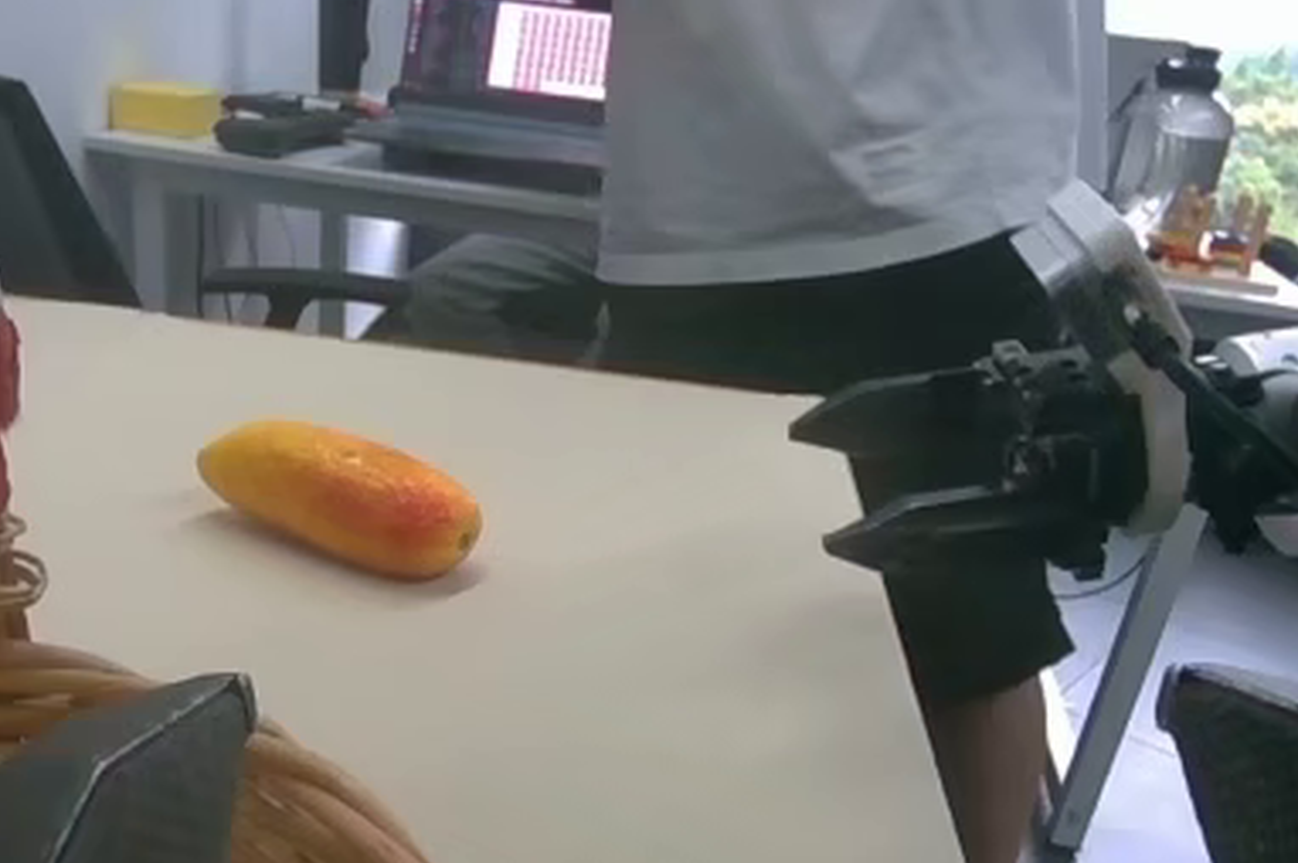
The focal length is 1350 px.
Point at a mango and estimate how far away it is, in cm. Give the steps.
Pixel: (348, 494)
Edge pixels: (318, 547), (361, 440)
Apparent span = sqrt((361 - 318)**2 + (547 - 440)**2) = 115 px
Real span ~ 4.3 cm
Depth = focal length * real span / apparent span = 1350 * 4.3 / 115 = 50.5 cm
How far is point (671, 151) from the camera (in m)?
0.947
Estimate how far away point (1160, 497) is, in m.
0.429
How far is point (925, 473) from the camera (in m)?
0.475
